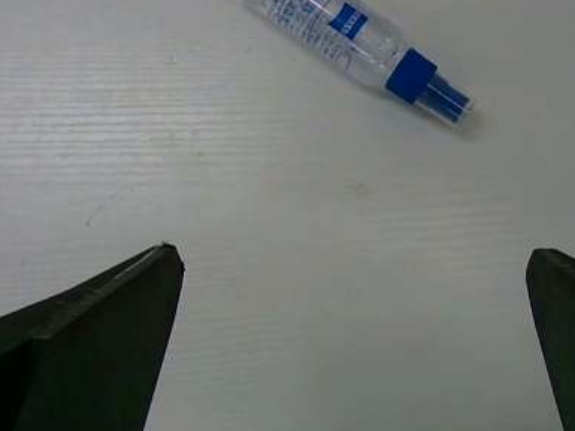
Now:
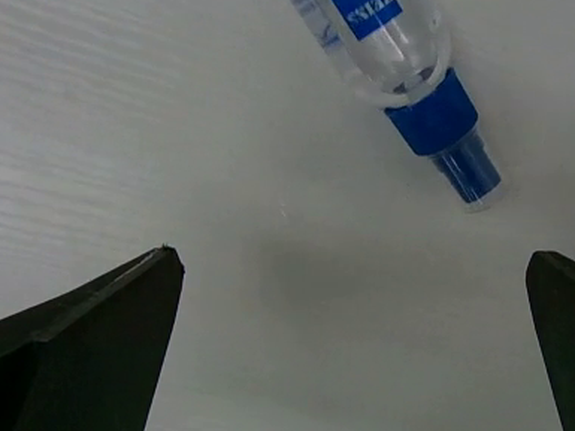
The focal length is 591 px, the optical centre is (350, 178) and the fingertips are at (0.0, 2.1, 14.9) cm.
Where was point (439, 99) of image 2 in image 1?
[407, 61]
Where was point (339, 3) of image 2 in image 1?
[334, 25]
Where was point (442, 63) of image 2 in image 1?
[404, 45]
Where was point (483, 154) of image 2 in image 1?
[449, 87]
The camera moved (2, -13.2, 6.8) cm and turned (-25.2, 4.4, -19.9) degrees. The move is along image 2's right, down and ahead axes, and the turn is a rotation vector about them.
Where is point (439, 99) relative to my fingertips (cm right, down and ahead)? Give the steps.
In image 1: (407, 61)
Lens distortion: small
With the camera's turn undone = (407, 61) rotated by (25.2, -4.4, 19.9) degrees = (463, -222)
Disparity in y = -222 - 99 = -321 px
Pixels from centre = -222 - 178 = -400 px
Depth = (focal length · move down - pixels from centre · move ahead) / disparity = (591 · (-13.2) - (-400) · 6.8) / (-321) = (-7801.2 - (-2720)) / (-321) = -5081.2 / (-321) = 15.8 cm
Right of the camera = (x - centre x) · depth / focal length = (439 - 350) · 15.8 / 591 = 2.4 cm
Down from the camera = (y - centre y) · depth / focal length = (99 - 178) · 15.8 / 591 = -2.1 cm
From the fingertips = (right, down, depth) - fingertips = (2.4, -2.1, 15.8) - (0.0, 2.1, 14.9) = (2.4, -4.2, 0.9) cm
Would closing now pinch that exact spot? no
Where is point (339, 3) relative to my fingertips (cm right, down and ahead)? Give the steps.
In image 1: (334, 25)
Lens distortion: small
With the camera's turn undone = (334, 25) rotated by (25.2, -4.4, 19.9) degrees = (399, -311)
Disparity in y = -311 - 3 = -314 px
Pixels from centre = -311 - 178 = -489 px
Depth = (focal length · move down - pixels from centre · move ahead) / disparity = (591 · (-13.2) - (-489) · 6.8) / (-314) = (-7801.2 - (-3325.2)) / (-314) = -4476 / (-314) = 14.3 cm
Right of the camera = (x - centre x) · depth / focal length = (339 - 350) · 14.3 / 591 = -0.3 cm
Down from the camera = (y - centre y) · depth / focal length = (3 - 178) · 14.3 / 591 = -4.2 cm
From the fingertips = (right, down, depth) - fingertips = (-0.3, -4.2, 14.3) - (0.0, 2.1, 14.9) = (-0.3, -6.3, -0.6) cm
Would closing now pinch that exact spot? no
